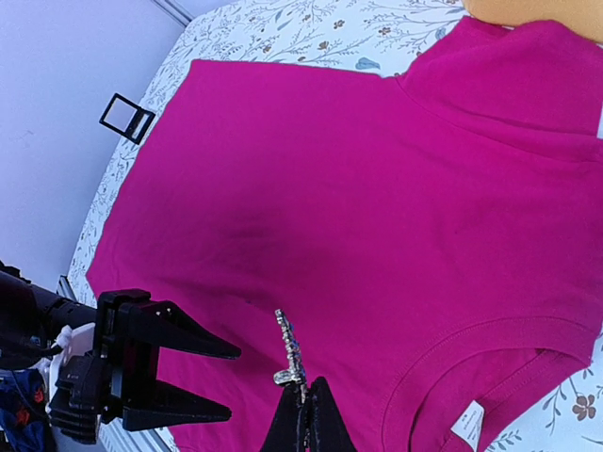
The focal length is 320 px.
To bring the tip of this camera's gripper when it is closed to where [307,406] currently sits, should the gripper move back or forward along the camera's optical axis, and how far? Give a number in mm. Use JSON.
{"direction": "back", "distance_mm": 18}

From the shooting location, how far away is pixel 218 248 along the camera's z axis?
335 mm

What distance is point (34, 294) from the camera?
19.2cm

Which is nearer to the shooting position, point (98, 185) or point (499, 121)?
point (499, 121)

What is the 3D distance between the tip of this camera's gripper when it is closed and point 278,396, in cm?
17.8

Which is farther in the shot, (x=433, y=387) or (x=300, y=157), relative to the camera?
(x=300, y=157)

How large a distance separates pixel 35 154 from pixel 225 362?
634 millimetres

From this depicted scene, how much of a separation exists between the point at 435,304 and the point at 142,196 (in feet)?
1.480

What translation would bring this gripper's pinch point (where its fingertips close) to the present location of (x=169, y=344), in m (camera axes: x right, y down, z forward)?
(-0.090, 0.026, 0.096)

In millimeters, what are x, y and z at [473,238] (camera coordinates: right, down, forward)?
(117, 10, 200)

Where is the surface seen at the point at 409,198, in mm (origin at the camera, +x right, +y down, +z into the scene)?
(81, -20, 236)

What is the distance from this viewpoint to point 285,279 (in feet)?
0.909

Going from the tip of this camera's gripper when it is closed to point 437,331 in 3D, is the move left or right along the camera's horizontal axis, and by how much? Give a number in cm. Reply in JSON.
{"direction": "right", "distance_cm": 8.9}

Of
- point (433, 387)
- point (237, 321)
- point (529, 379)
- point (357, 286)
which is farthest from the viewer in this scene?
point (237, 321)

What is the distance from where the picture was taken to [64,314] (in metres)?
0.192

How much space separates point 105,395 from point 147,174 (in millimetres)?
390

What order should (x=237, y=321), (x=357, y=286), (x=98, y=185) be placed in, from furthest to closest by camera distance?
(x=98, y=185)
(x=237, y=321)
(x=357, y=286)

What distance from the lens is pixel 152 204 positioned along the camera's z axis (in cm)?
44.5

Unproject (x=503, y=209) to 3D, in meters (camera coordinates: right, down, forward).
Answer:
(0.139, -0.010, 0.193)

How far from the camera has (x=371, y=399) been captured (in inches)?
7.99

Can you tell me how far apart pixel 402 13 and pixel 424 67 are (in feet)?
0.352

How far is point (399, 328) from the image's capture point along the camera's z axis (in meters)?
0.212

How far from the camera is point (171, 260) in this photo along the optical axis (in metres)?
0.376

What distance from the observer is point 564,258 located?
0.521ft

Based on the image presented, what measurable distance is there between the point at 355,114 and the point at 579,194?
20.7 cm

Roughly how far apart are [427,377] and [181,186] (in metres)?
0.368

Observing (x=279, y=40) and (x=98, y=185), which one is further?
(x=98, y=185)
